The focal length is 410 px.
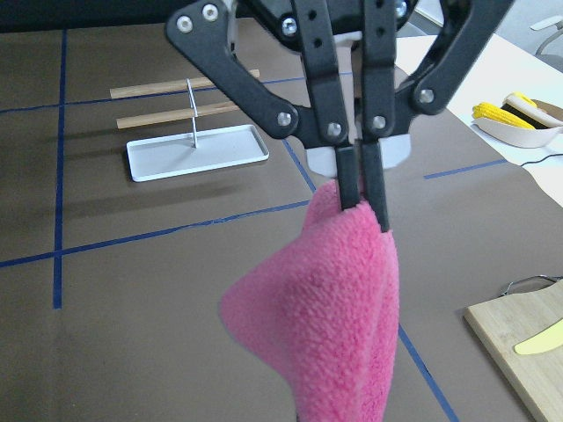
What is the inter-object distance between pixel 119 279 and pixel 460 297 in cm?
45.7

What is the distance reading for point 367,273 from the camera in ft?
0.504

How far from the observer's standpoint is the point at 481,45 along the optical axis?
0.149 metres

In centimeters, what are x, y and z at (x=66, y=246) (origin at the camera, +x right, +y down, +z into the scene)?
(-30.2, 5.2, 56.8)

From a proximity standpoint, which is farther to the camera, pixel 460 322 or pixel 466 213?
pixel 466 213

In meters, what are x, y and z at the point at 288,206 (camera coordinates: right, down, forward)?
(0.009, -0.006, 0.657)

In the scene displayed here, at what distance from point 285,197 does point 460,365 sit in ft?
1.141

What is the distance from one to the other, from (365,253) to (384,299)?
0.098ft

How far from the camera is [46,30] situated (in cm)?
108.4

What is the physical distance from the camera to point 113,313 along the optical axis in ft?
1.639

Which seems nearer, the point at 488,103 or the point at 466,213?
the point at 466,213

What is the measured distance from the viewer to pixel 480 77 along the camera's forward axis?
1209mm

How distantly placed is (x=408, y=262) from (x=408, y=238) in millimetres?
49

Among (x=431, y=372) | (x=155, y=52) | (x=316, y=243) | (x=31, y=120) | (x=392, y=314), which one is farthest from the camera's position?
(x=155, y=52)

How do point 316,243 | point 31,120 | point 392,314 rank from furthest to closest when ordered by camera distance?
point 31,120 → point 392,314 → point 316,243

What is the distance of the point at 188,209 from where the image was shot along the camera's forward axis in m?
0.635

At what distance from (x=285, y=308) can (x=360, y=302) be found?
0.028 metres

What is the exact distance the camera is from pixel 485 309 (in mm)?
519

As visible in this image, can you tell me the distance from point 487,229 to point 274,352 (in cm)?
58.8

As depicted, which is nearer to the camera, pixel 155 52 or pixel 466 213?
pixel 466 213

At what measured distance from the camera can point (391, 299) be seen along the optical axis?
0.179 metres

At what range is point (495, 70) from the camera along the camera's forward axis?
125.2 cm

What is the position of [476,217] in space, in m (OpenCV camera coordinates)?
(0.319, 0.013, 0.669)
